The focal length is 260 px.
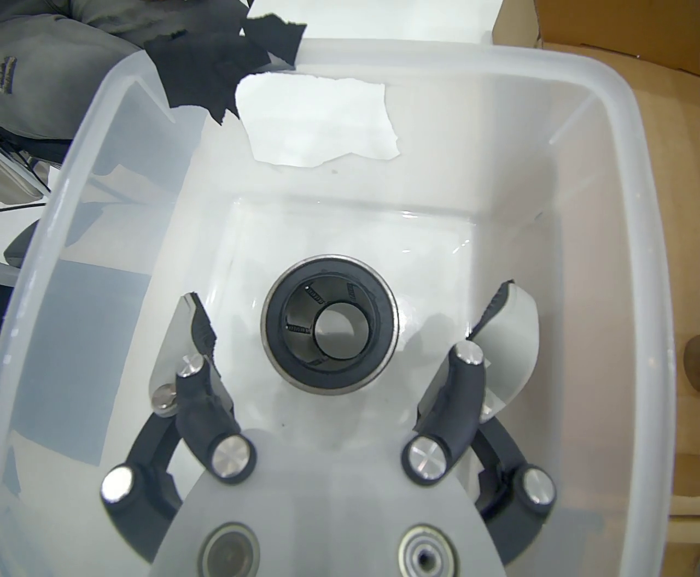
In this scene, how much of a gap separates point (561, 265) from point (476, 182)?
0.068m

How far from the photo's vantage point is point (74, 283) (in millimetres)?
94

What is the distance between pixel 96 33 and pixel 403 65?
50.1 cm

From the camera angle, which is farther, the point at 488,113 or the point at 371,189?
the point at 371,189

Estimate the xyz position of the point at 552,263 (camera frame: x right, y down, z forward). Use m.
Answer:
(0.083, -0.006, 0.099)

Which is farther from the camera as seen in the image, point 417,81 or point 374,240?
point 374,240

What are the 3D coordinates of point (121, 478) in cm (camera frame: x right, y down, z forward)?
(-5.5, 5.0, 6.0)

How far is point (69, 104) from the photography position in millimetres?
310

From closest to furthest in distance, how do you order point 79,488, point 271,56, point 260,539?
1. point 260,539
2. point 271,56
3. point 79,488

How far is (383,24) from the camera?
0.732ft

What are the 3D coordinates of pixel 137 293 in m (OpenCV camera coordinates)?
(-0.124, 0.010, 0.154)

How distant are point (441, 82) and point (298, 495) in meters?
0.131

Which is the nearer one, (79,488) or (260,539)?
(260,539)

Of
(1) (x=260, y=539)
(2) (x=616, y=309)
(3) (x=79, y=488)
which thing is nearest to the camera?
(1) (x=260, y=539)

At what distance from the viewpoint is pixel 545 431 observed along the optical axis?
0.088m

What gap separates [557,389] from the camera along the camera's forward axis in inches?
3.39

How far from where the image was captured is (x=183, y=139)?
0.450 ft

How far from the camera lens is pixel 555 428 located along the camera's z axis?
84mm

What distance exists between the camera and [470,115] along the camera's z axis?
103 mm

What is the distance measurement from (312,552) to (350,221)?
6.33 inches

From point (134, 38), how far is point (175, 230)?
0.412 meters

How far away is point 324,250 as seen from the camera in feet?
0.576

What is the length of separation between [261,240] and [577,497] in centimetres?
19.2
